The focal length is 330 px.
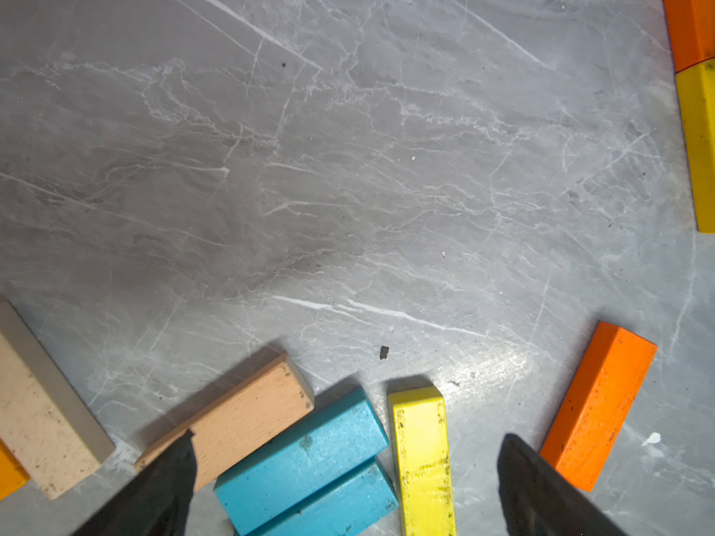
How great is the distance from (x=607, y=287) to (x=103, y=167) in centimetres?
28.6

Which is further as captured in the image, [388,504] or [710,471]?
[710,471]

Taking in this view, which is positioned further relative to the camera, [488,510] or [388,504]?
[488,510]

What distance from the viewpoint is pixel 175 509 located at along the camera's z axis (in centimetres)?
8.1

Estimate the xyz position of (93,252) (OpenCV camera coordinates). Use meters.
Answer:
(-0.133, -0.007, 0.164)

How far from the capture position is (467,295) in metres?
0.19

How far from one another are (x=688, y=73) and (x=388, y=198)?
7.14 inches

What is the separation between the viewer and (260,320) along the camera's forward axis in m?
0.18

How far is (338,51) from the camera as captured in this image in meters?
0.17

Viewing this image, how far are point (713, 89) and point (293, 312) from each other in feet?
0.84

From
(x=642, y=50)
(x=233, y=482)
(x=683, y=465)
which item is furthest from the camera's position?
(x=683, y=465)

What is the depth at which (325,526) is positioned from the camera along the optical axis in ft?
0.58

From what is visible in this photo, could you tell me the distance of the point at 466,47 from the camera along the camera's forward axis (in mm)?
180

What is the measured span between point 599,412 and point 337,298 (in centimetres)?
16.3

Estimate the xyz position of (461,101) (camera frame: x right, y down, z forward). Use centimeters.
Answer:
(5.7, -8.5, 18.2)

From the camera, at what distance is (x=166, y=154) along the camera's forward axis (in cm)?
16.5

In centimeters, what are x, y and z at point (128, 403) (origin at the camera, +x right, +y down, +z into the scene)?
(-12.1, 6.7, 17.2)

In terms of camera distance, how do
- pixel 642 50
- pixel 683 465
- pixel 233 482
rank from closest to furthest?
1. pixel 233 482
2. pixel 642 50
3. pixel 683 465

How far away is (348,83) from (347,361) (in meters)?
0.14

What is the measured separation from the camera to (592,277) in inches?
7.94

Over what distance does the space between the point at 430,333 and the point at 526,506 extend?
10.9 centimetres

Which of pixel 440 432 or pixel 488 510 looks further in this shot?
pixel 488 510

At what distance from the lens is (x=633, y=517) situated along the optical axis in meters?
0.22
